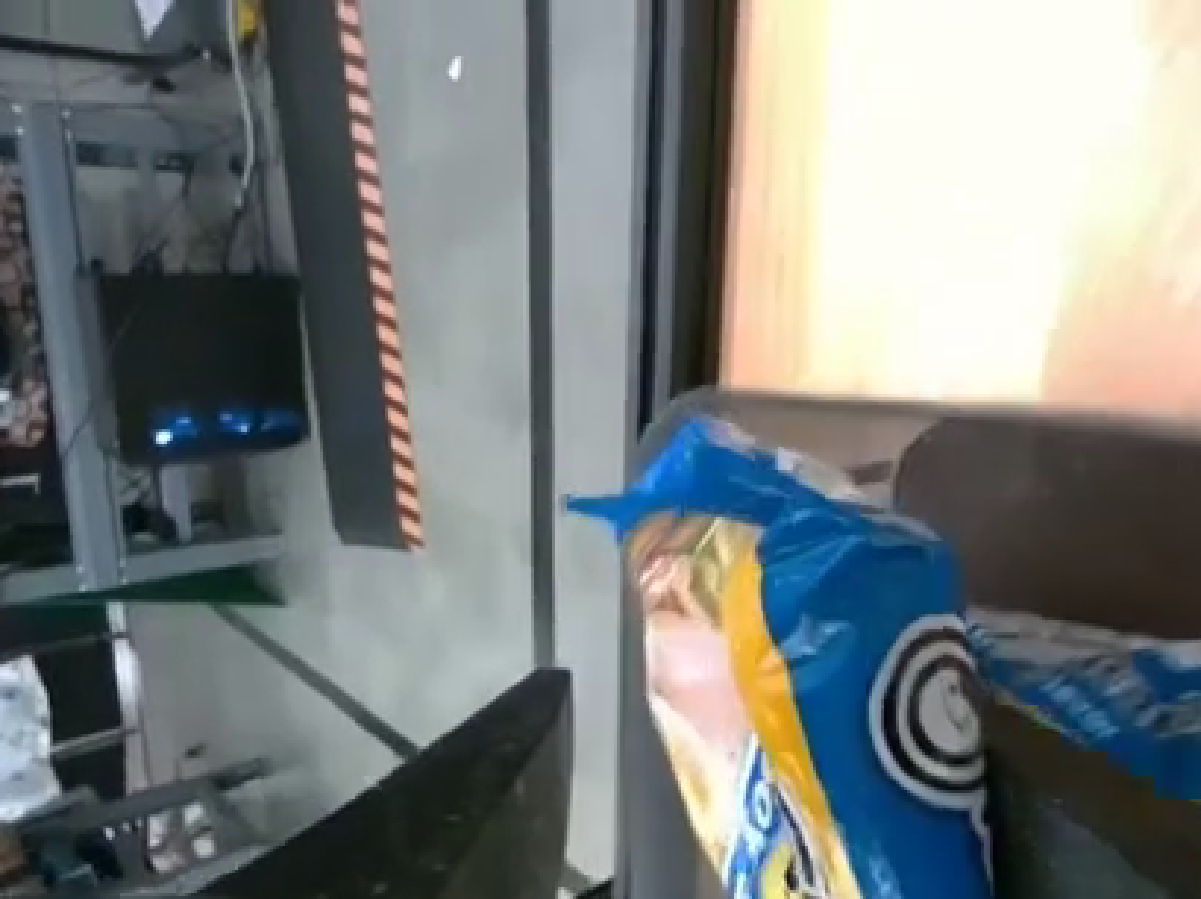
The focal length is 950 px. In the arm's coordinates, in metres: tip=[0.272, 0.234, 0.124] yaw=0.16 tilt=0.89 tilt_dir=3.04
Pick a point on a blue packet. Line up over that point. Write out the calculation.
Blue packet: pixel (829, 747)
Spot straight below the gripper: (1185, 573)
Gap right in the picture ≈ 0.021 m, after correcting for the viewing angle (in raw pixels, the point is left of the landing spot)
Gap up in the picture ≈ 0.003 m
Picture right, in the arm's axes = (cos(yaw), sin(yaw)) = (cos(0.16), sin(0.16)) = (0.987, 0.159)
Picture up, in the arm's axes = (-sin(yaw), cos(yaw)) = (-0.159, 0.987)
Move = gap right · picture right + gap up · picture up = 0.021 · (0.987, 0.159) + 0.003 · (-0.159, 0.987) = (0.020, 0.006) m
Target = tip + move = (0.272, 0.234) + (0.020, 0.006) = (0.292, 0.240) m
Length of the move = √(0.020² + 0.006²) = 0.021 m
Lined up already (within 0.02 m)? 0.021 ≥ 0.02, so no
